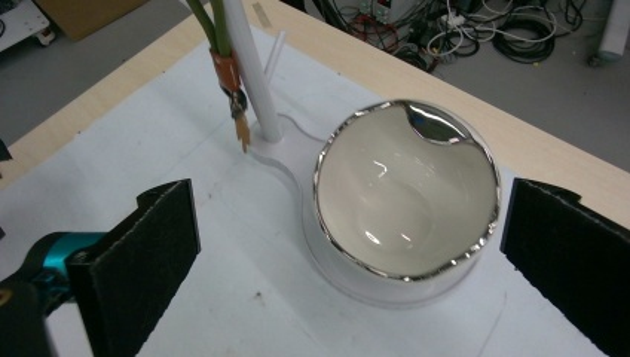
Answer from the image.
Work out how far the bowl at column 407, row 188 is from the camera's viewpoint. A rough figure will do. That's 12 inches.
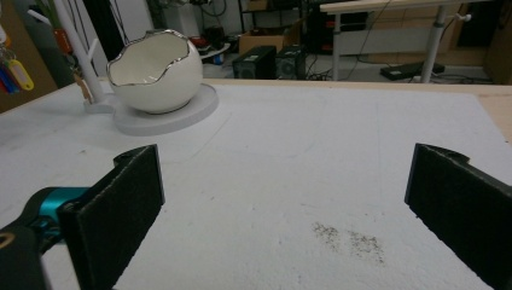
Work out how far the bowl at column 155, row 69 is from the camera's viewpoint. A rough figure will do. That's 17 inches.
